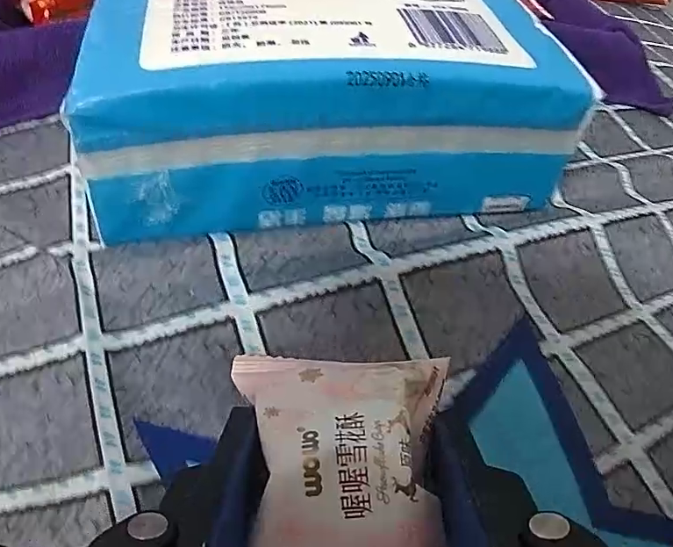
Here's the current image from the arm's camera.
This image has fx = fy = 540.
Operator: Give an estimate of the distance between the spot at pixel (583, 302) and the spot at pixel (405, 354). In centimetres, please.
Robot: 7 centimetres
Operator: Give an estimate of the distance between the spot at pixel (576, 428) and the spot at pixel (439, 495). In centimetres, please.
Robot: 6 centimetres
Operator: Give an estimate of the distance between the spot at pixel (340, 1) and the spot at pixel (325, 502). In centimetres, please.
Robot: 14 centimetres
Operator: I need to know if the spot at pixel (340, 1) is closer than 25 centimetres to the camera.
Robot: yep
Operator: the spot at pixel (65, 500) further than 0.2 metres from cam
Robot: nope
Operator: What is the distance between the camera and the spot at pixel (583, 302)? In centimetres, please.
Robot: 17 centimetres
